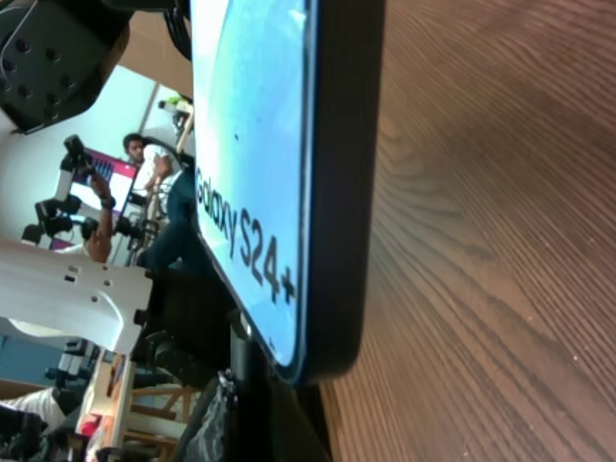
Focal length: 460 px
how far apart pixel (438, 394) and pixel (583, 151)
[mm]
About 168 mm apart.
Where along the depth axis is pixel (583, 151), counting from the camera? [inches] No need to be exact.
Depth: 11 in.
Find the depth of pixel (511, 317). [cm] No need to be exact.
28 cm.
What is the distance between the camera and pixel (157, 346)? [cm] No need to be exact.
39 cm, roughly.
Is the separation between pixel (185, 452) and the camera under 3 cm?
no
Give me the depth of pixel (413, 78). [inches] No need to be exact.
Depth: 18 in.
